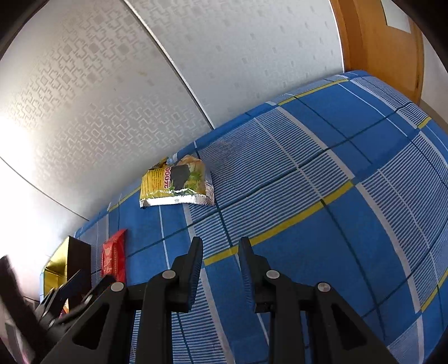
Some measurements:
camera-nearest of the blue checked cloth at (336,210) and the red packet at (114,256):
The blue checked cloth.
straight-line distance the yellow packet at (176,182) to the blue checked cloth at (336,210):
6.7 in.
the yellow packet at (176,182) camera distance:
7.7 in.
